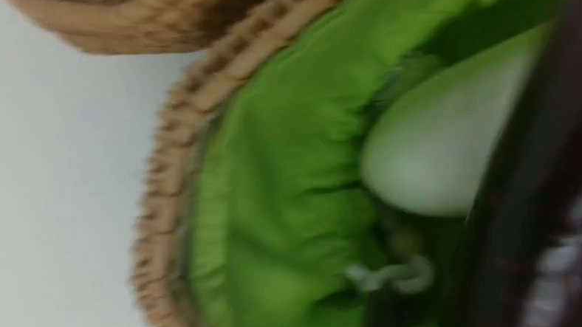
Q: What's the depth to the point at (173,186)? A rough figure will do.
A: 18 cm
Q: What's the depth of the point at (81,16) in this frame? A rough figure will do.
A: 21 cm
Q: Check if the point at (131,323) is closer to camera than the point at (160,290).
A: no
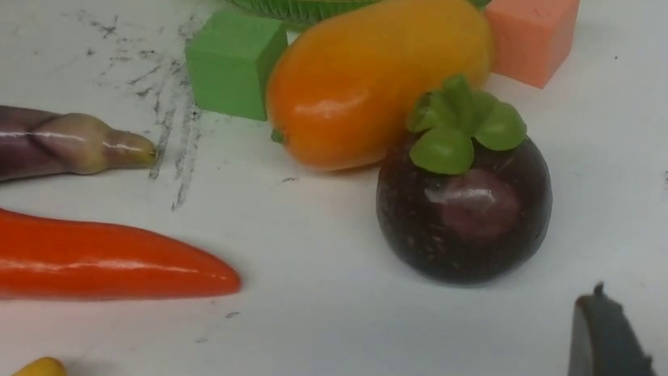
Q: What's the depth to the point at (171,245)? A rough figure will do.
A: 27 cm
Q: What's the depth of the point at (644,71) in this frame? A rough figure will do.
A: 35 cm
Q: Check if the point at (308,25) is closer to camera than the point at (235,306).
A: no
